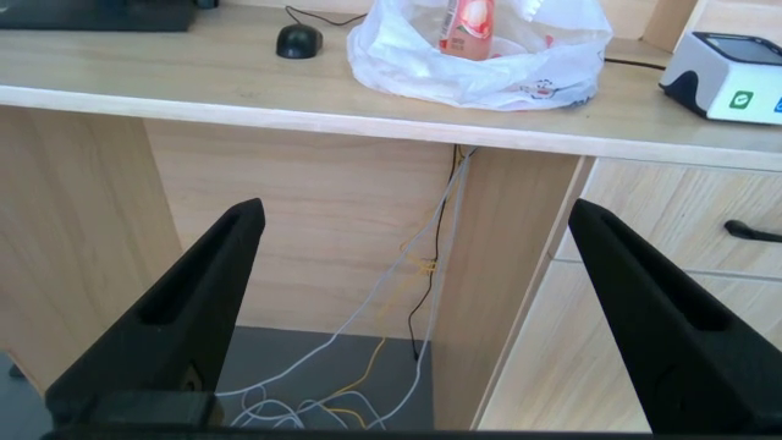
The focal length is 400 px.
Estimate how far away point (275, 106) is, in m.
0.384
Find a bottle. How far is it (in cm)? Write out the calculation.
Position in the image: (468, 26)
Edges: (443, 28), (493, 30)
Apparent size = √((493 − 443)² + (30 − 28)²) = 50 px
Actual size ≈ 6.2 cm
Depth = focal length × actual size / apparent size = 400 × 6.2 / 50 = 49.6 cm
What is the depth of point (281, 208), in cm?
101.4
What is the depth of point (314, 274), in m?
1.146
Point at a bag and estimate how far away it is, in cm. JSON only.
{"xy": [541, 69], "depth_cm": 38.7}
